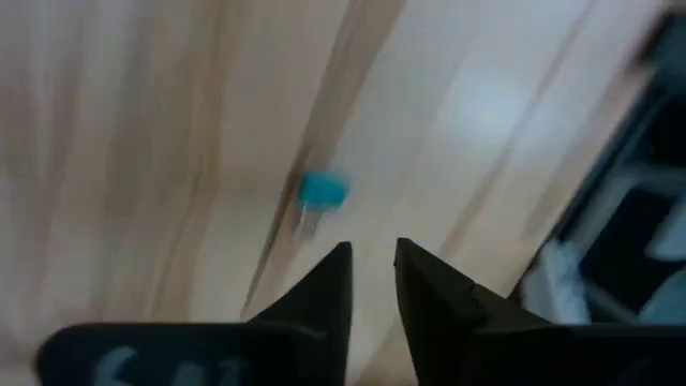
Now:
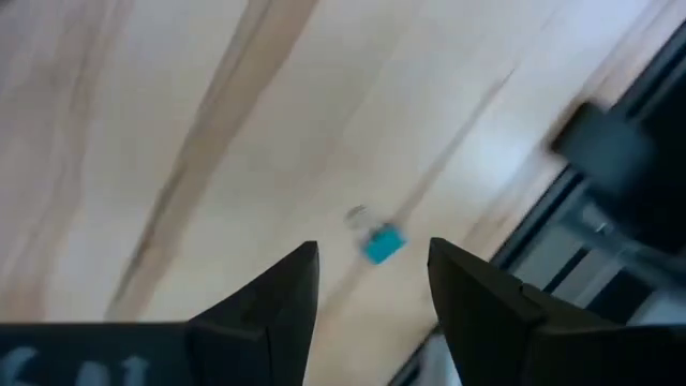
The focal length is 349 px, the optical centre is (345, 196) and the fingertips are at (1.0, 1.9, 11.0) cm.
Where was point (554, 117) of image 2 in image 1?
[638, 35]
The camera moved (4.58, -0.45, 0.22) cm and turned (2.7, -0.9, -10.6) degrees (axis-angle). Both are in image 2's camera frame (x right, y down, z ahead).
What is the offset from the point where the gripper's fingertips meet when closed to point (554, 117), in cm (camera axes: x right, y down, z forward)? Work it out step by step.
Match in image 1: (638, 35)
Lens distortion: small
Without the rotation = (638, 35) rotated by (-2.7, 0.9, 10.6) degrees = (666, 109)
Disparity in x = 666 - 554 = 112 px
Pixels from centre = 666 - 345 = 321 px
Depth = (focal length * move right - pixels from centre * move ahead) / disparity = (349 * 4.58 - 321 * 0.22) / 112 = (1598.42 - 70.62) / 112 = 1527.8 / 112 = 13.6 cm
Right of the camera = (x - centre x) * depth / focal length = (554 - 345) * 13.6 / 349 = 8.1 cm
Down from the camera = (y - centre y) * depth / focal length = (117 - 196) * 13.6 / 349 = -3.1 cm
Offset = (right, down, depth) - fingertips = (8.1, -3.1, 13.6) - (1.0, 1.9, 11.0) = (7.1, -5.0, 2.6) cm
Would the fingertips close on that exact spot? no
